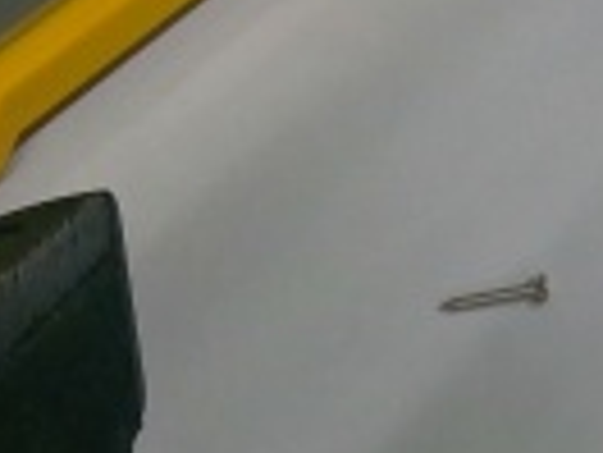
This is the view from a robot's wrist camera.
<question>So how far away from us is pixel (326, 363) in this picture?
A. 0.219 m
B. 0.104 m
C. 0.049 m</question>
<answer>A</answer>
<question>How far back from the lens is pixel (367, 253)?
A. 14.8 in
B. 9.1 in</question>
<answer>B</answer>
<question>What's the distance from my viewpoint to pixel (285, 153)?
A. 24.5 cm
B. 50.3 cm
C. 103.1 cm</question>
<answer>A</answer>
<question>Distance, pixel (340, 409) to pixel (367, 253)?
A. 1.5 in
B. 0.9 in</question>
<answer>A</answer>
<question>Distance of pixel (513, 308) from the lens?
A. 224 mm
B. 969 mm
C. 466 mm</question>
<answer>A</answer>
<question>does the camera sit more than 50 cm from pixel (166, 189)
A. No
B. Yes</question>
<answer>A</answer>
